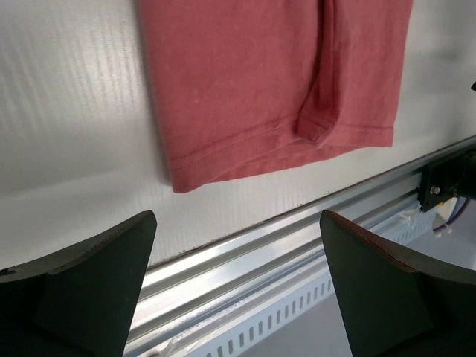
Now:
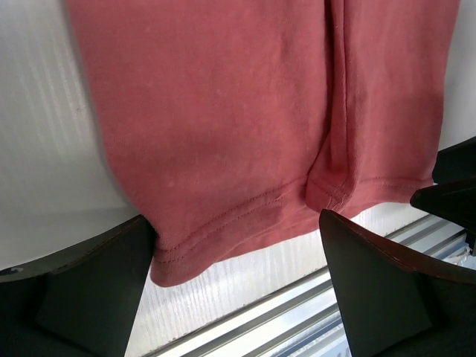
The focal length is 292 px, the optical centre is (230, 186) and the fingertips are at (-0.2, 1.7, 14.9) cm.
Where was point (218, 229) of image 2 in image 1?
[228, 146]
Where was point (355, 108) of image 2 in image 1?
[340, 52]
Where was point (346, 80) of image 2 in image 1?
[334, 28]
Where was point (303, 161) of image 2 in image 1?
[295, 99]
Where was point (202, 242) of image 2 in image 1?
[215, 153]
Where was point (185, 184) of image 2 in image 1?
[207, 101]
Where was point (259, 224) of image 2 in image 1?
[261, 148]
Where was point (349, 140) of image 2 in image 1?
[335, 78]
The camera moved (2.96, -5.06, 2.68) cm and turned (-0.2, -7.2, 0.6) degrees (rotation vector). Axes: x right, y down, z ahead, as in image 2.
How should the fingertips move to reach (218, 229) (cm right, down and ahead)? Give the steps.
Match in image 1: (228, 146)
Lens distortion: small
Corrected for the turn = (228, 146) rotated by (0.2, 7.2, -0.6) degrees = (264, 145)
Parallax in y = 145 - 229 = -84 px
Pixels from centre = 145 - 186 = -41 px
Depth = (focal length · move down - pixels from centre · move ahead) / parallax = (292 · (-5.06) - (-41) · 2.68) / (-84) = (-1477.52 - (-109.88)) / (-84) = -1367.64 / (-84) = 16.3 cm
Right of the camera = (x - centre x) · depth / focal length = (218 - 230) · 16.3 / 292 = -0.7 cm
Down from the camera = (y - centre y) · depth / focal length = (229 - 186) · 16.3 / 292 = 2.4 cm
From the fingertips = (right, down, depth) - fingertips = (-0.7, 2.4, 16.3) - (-0.2, 1.7, 14.9) = (-0.5, 0.7, 1.4) cm
Between the fingers? maybe
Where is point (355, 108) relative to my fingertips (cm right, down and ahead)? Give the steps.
Match in image 1: (340, 52)
Lens distortion: small
Corrected for the turn = (340, 52) rotated by (0.2, 7.2, -0.6) degrees = (383, 42)
Parallax in y = 42 - 108 = -66 px
Pixels from centre = 42 - 186 = -144 px
Depth = (focal length · move down - pixels from centre · move ahead) / parallax = (292 · (-5.06) - (-144) · 2.68) / (-66) = (-1477.52 - (-385.92)) / (-66) = -1091.6 / (-66) = 16.5 cm
Right of the camera ≈ 7.3 cm
Down from the camera ≈ -4.5 cm
From the fingertips = (right, down, depth) - fingertips = (7.3, -4.5, 16.5) - (-0.2, 1.7, 14.9) = (7.5, -6.2, 1.6) cm
Between the fingers? no
